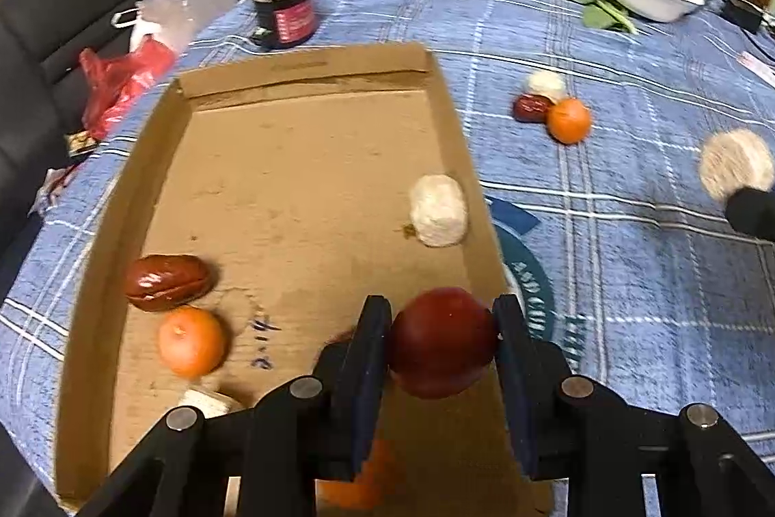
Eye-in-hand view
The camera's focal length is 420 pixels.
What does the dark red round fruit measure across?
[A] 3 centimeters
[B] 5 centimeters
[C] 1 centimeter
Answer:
A
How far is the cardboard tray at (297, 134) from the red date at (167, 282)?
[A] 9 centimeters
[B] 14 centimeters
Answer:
B
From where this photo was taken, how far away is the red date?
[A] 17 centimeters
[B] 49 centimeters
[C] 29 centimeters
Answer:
A
